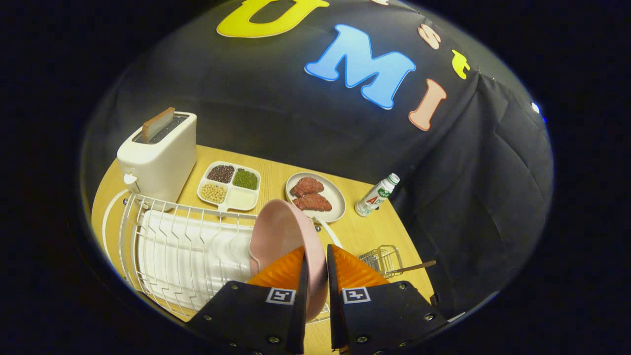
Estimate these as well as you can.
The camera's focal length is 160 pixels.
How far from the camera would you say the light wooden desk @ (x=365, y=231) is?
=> 474 mm
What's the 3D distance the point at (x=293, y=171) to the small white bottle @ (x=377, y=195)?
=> 293 mm
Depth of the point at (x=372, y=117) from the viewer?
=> 525 mm
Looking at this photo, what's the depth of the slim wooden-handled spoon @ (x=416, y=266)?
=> 263 mm
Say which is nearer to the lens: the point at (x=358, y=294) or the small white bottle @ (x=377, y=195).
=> the point at (x=358, y=294)
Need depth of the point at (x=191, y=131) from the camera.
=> 261 mm
